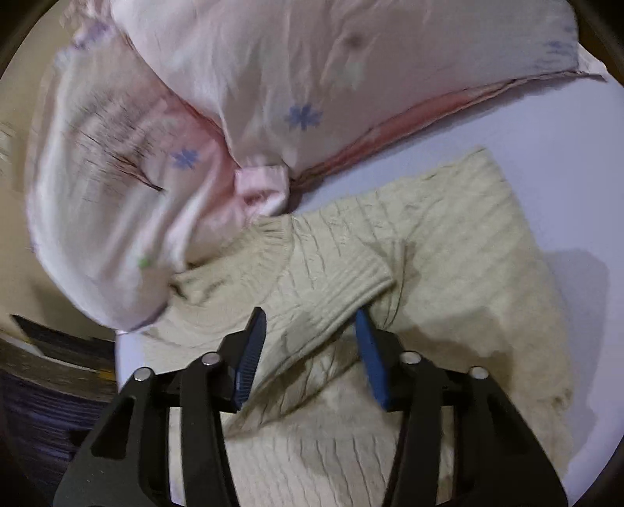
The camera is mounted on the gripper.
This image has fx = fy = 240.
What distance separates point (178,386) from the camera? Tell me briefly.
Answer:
Judging by eye, point (178,386) is 6.9cm from the camera.
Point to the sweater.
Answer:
(449,281)
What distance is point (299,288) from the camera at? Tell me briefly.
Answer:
The distance from the camera to point (299,288) is 16.5cm.
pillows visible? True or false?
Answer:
true
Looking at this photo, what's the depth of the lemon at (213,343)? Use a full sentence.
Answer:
I'd need a view that shows the lemon, and this one doesn't.
